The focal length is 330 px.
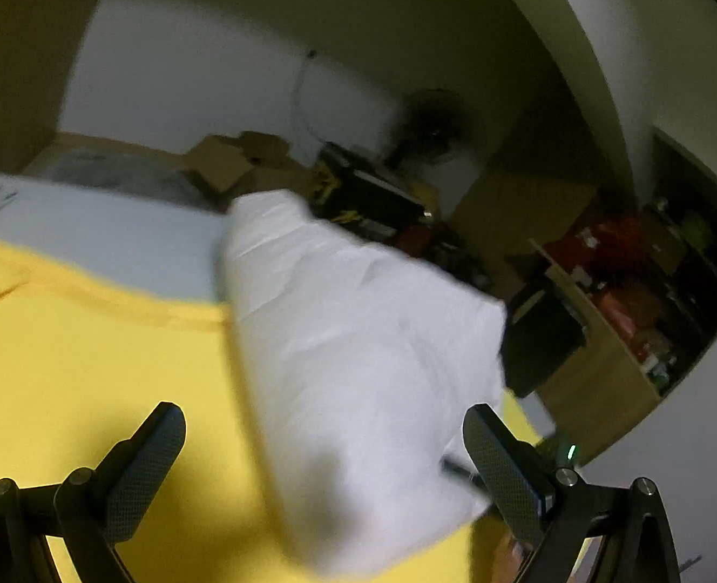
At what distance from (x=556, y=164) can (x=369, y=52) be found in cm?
143.6

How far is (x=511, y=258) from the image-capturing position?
210.8 centimetres

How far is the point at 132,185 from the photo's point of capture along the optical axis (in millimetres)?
1085

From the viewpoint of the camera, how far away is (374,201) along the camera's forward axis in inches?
64.49

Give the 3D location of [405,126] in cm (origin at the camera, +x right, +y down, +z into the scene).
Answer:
(26.9, -88.6, 162.2)

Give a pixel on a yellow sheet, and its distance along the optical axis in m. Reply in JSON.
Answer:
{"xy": [61, 377], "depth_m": 0.176}

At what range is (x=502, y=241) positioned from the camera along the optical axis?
218.1cm

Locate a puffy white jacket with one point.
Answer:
[363,367]

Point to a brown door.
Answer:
(7, 53)

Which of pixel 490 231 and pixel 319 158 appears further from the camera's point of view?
pixel 490 231

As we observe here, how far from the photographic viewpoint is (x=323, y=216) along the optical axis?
5.268 feet

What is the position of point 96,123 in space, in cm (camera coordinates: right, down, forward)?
(-125.5, -86.5, 109.8)

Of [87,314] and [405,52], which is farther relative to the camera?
[405,52]

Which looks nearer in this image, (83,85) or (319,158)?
(83,85)

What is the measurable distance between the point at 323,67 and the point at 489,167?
1493 millimetres

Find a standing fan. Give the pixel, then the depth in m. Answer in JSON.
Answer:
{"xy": [433, 129], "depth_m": 1.598}

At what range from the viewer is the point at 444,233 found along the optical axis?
7.358ft

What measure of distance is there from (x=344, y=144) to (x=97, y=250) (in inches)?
67.68

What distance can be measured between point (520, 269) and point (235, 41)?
211.8 centimetres

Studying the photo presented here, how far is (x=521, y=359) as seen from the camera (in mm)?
673

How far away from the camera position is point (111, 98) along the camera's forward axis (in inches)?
41.85
